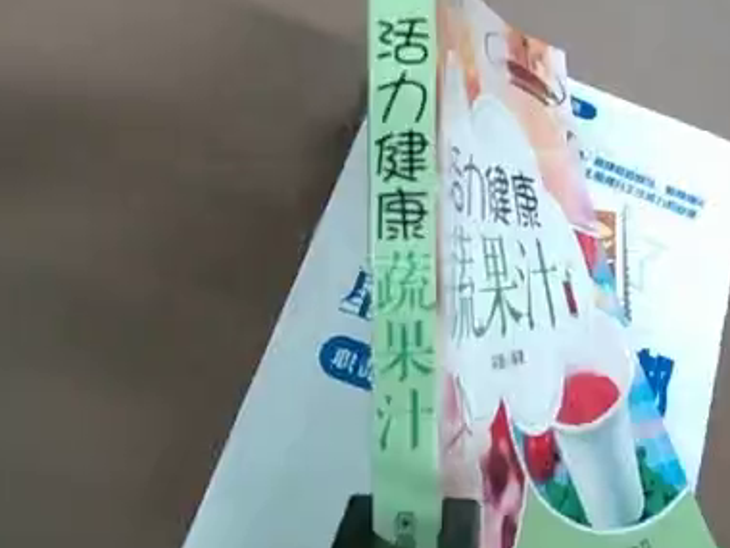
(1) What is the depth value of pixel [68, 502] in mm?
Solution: I'd estimate 278mm.
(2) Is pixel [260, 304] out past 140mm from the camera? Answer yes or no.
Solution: Yes.
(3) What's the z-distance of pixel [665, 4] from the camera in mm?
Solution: That's 423mm.
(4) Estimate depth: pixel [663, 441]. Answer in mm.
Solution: It's about 260mm away.
